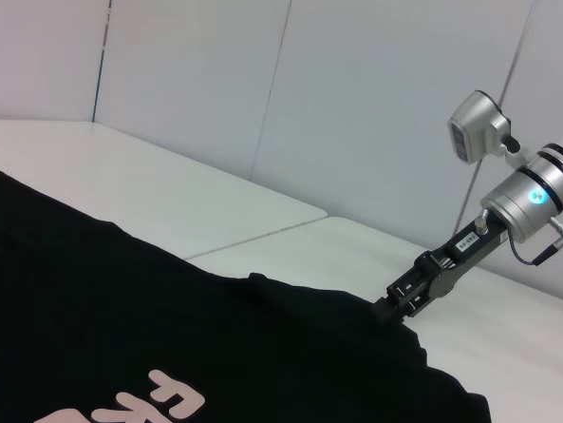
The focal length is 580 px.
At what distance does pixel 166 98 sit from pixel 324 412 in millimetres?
772

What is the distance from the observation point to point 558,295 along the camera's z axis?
0.790 meters

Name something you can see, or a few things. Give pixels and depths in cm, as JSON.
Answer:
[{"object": "table", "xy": [259, 222], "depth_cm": 78.0}]

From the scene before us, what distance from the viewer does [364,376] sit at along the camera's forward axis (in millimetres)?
436

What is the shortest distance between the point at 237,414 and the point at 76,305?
0.163m

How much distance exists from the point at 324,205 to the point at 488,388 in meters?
0.475

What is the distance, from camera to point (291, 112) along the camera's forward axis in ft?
3.068

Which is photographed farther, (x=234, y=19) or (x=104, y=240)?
(x=234, y=19)

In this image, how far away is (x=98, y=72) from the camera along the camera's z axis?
1.077 meters

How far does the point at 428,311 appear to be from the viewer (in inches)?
24.85

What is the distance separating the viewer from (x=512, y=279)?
31.98 inches

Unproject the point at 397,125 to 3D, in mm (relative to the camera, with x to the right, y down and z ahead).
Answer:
(170, -126, 858)

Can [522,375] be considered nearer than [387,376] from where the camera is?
No

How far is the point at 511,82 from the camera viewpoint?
30.66 inches

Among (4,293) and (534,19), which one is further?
(534,19)

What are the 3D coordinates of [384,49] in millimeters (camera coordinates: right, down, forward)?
(151, -236, 852)

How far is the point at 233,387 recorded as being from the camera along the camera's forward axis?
387 mm

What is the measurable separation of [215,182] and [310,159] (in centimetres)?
15.7
